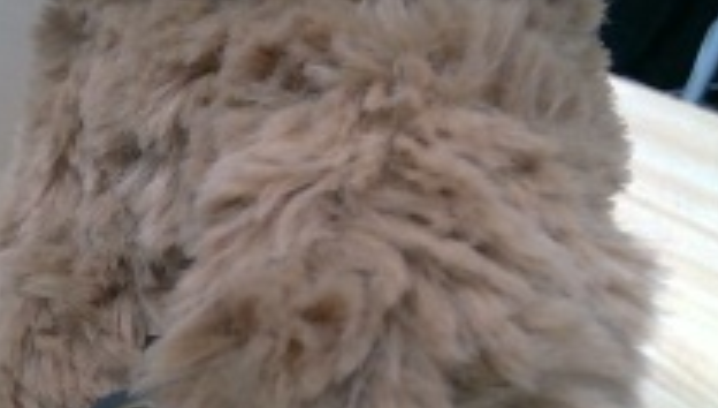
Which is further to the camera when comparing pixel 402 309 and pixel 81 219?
pixel 81 219

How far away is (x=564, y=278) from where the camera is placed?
0.236ft

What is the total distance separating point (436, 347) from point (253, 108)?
3.2 centimetres

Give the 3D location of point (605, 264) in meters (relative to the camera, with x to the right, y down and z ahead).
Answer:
(0.023, 0.006, 0.075)

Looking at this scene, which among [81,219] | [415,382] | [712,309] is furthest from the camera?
[712,309]

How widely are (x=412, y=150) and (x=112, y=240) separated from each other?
0.130 feet

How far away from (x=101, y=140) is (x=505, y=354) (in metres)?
0.053

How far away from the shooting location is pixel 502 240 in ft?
0.235

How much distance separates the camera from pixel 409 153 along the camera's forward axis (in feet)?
0.243

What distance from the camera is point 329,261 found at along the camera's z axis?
0.069 m

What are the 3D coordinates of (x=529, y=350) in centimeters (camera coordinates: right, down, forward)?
(1.5, 1.3, 6.8)

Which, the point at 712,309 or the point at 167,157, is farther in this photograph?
the point at 712,309

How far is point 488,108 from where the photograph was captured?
7.9 cm

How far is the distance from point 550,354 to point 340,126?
29 mm

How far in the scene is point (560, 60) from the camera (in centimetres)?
8.3

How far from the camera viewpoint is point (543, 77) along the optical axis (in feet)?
0.269

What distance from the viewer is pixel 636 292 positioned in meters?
0.076

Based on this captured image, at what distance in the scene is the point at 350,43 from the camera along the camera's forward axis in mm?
80

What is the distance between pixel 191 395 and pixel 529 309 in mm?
32

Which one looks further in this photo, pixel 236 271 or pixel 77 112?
pixel 77 112

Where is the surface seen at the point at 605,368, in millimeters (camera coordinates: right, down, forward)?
(22, 15, 70)

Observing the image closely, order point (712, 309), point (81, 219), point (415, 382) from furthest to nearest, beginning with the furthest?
point (712, 309) → point (81, 219) → point (415, 382)
